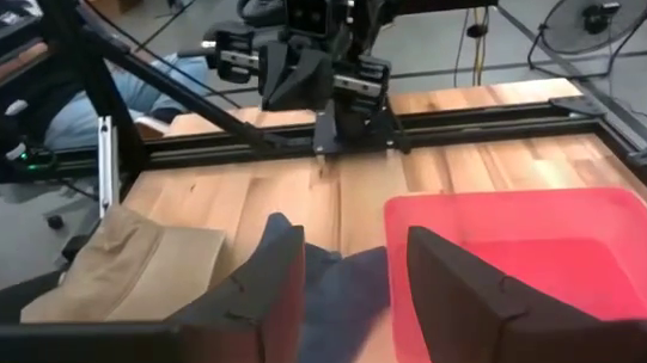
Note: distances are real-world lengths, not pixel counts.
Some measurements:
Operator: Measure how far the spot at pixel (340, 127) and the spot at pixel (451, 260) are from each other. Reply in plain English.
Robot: The segment joining the spot at pixel (340, 127) and the spot at pixel (451, 260) has a length of 21 inches.
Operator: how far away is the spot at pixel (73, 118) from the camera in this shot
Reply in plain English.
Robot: The picture puts the spot at pixel (73, 118) at a depth of 50 inches.
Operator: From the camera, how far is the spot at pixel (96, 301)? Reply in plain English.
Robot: Relative to the camera, the spot at pixel (96, 301) sits at a depth of 16 inches.
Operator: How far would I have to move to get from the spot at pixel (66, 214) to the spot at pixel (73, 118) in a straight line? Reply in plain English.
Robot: The distance of the spot at pixel (66, 214) from the spot at pixel (73, 118) is about 33 inches.
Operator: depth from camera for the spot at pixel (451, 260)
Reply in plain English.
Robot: As far as I can tell, the spot at pixel (451, 260) is 3 inches from the camera.
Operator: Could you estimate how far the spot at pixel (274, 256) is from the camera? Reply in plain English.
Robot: The distance between the camera and the spot at pixel (274, 256) comes out to 3 inches.
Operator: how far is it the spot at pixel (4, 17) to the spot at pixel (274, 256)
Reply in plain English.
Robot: The spot at pixel (274, 256) lies at a distance from the spot at pixel (4, 17) of about 72 inches.
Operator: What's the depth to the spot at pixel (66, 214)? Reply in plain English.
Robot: From where the picture was taken, the spot at pixel (66, 214) is about 74 inches away.
